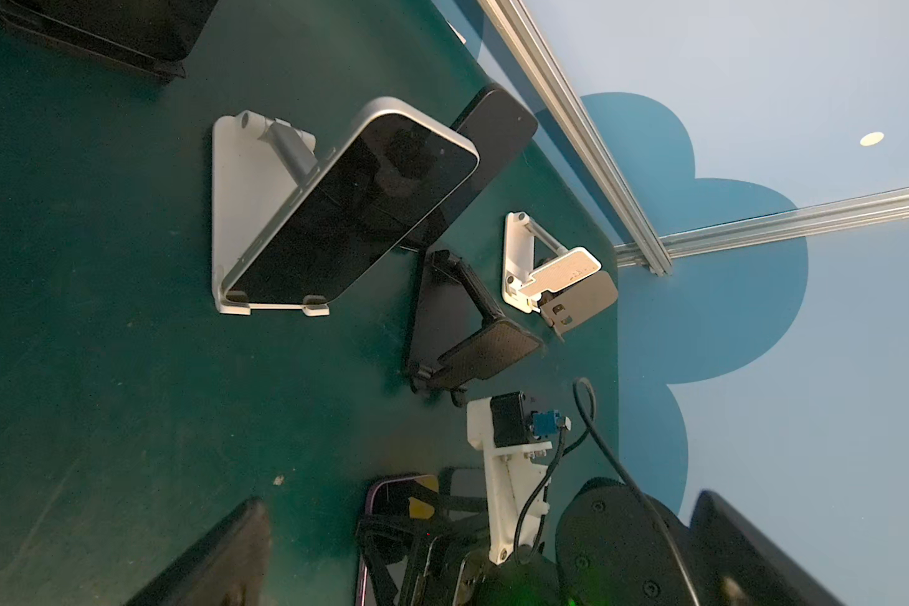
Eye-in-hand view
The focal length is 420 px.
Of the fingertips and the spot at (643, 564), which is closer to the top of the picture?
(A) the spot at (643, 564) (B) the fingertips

(B)

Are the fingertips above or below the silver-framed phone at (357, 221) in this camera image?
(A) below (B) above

(A)

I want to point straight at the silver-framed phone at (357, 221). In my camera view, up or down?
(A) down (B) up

(B)

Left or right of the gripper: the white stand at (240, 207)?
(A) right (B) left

(B)

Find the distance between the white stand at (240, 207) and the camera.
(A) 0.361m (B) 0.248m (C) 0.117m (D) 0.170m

(B)

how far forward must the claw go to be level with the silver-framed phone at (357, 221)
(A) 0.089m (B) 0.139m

(B)

